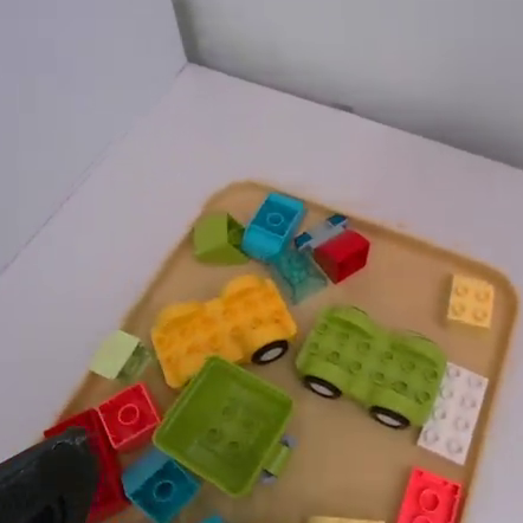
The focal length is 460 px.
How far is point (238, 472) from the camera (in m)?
0.282
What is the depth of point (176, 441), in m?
0.284
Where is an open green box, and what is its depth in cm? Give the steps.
Pixel: (223, 424)
Endpoints: (180, 394), (284, 464)
Span in the image = sqrt((284 - 180)^2 + (464 - 394)^2) = 125 px
Physical span ≈ 7.9 cm
Depth = focal length * physical span / span in the image = 460 * 7.9 / 125 = 29.1 cm
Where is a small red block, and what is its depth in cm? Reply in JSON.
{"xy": [341, 253], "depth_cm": 35.4}
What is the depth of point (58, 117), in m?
0.373
